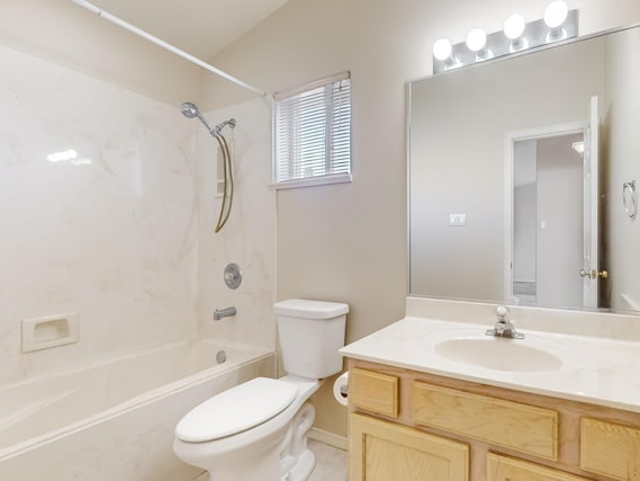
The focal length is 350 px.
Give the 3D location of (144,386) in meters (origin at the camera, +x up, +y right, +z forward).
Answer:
(-0.88, -1.05, 2.18)

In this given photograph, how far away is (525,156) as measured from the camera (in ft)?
4.70

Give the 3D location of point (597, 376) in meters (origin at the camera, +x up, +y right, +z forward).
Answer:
(-0.37, 0.75, 0.92)

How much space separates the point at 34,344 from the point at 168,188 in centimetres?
112

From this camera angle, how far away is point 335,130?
6.38 ft

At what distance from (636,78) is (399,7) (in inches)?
40.6

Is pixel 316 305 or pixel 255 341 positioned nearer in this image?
pixel 316 305

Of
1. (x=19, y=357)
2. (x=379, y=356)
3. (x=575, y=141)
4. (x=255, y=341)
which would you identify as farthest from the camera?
(x=255, y=341)

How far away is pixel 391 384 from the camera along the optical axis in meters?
1.08

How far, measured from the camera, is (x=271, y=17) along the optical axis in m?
2.15

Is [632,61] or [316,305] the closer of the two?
[632,61]

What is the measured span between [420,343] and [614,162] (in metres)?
0.98

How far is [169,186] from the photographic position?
2424mm

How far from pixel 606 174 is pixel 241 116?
1.97 metres

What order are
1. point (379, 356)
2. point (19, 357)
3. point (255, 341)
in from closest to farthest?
point (379, 356) → point (19, 357) → point (255, 341)

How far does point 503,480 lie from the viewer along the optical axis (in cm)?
91

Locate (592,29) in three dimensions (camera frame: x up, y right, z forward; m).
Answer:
(0.79, 1.02, 1.28)

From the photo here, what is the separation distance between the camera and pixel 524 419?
879 millimetres

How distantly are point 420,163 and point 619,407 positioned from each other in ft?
3.83

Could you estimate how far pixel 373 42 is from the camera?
5.79 ft

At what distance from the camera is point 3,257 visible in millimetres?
1729

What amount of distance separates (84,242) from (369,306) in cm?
159

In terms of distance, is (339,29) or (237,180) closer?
(339,29)
